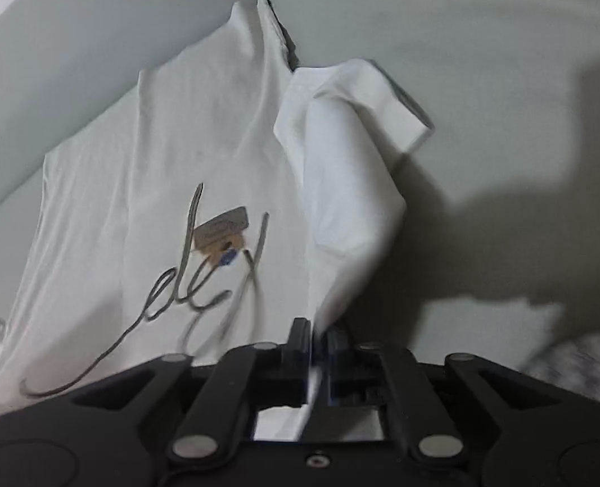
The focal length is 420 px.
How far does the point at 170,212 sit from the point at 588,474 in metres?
0.381

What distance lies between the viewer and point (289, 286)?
0.897 feet

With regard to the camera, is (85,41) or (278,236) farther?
(85,41)

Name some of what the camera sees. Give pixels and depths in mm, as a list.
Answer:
- grey sofa seat [508,64]: 201 mm
- white T-shirt [177,154]: 425 mm

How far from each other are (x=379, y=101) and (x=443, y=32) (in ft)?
0.214

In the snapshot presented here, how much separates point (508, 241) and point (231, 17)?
1.664ft

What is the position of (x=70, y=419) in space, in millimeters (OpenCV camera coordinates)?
(-40, 30, 60)

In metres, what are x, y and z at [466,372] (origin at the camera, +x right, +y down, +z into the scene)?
(0.035, 0.028, 0.081)

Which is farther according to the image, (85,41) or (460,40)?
(85,41)

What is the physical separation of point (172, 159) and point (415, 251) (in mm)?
305

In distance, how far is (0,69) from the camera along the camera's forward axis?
546mm

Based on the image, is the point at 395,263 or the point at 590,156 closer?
the point at 590,156

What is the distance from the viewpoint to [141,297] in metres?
0.342

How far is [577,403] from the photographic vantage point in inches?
2.40

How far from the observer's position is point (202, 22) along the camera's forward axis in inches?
20.85

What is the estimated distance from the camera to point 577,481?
43 mm

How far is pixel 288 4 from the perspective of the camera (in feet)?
1.366

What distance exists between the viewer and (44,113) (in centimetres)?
59.8
